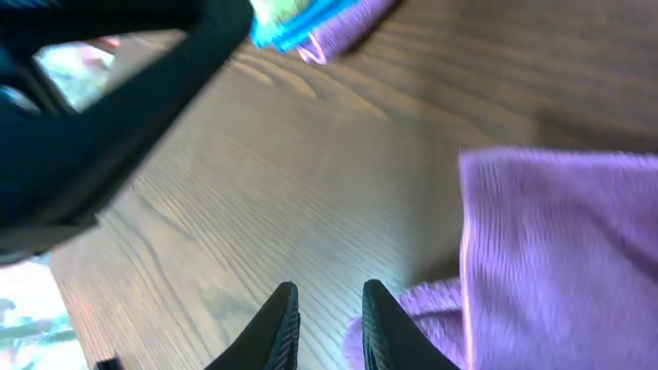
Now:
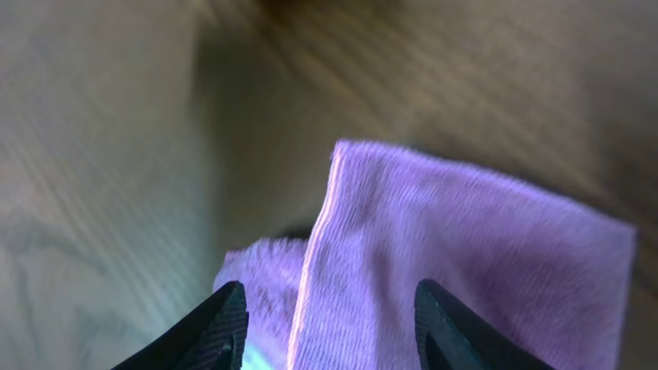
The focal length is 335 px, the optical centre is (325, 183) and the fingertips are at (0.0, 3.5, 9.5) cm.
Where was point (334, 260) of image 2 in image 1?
[496, 280]
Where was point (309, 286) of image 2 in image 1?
[474, 305]
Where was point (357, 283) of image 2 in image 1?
[529, 304]
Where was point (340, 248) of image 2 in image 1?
[497, 266]
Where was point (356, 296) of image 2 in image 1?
[533, 320]
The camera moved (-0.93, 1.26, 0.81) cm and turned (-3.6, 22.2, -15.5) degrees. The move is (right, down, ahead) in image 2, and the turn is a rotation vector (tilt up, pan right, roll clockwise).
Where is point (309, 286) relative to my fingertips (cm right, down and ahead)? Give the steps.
Match in image 1: (474, 305)
Lens distortion: too large to triangulate
Estimated depth ≈ 17.4 cm
Right of the camera = (x - centre x) · depth / focal length = (309 - 325) · 17.4 / 335 = -0.8 cm
Down from the camera = (y - centre y) · depth / focal length = (286 - 183) · 17.4 / 335 = 5.3 cm
Offset = (right, down, depth) - fingertips = (-0.8, 5.3, 17.4) - (0.0, 3.5, 9.5) = (-0.8, 1.8, 7.9) cm
Between the fingers? no
